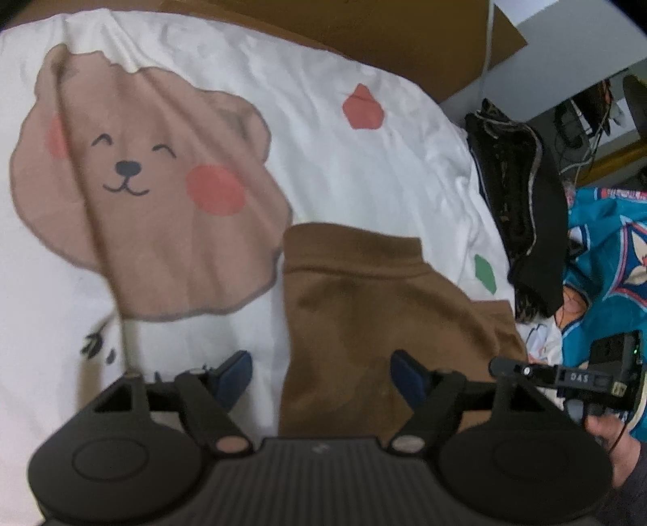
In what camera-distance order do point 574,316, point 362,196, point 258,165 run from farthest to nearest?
point 574,316
point 362,196
point 258,165

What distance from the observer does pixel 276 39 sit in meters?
0.258

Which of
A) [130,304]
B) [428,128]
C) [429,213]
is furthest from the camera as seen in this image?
[428,128]

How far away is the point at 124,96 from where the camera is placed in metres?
0.141

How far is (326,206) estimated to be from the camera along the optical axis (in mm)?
215

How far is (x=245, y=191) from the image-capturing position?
0.581 feet

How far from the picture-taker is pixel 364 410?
14.9 cm

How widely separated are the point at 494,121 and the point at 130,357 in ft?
1.676

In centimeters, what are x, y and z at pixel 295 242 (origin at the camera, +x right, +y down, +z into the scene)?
(-1.3, -2.1, 15.1)

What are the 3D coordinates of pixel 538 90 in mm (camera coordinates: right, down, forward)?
(434, -386, 385)

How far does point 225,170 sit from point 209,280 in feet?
0.237

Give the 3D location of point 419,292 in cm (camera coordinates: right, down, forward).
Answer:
(5.9, 0.6, 17.6)

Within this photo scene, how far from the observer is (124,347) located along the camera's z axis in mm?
117

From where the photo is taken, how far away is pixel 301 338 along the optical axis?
14.4cm

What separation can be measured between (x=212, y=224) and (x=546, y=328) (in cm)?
54.7

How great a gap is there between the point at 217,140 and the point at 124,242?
0.093 meters

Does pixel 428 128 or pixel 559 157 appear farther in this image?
pixel 559 157

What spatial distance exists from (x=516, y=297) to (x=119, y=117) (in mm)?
471

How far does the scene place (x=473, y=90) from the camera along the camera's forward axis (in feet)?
1.295

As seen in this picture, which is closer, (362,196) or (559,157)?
(362,196)

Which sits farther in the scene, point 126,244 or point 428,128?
point 428,128

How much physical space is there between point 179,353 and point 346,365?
0.085 meters

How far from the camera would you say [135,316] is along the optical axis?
0.411ft
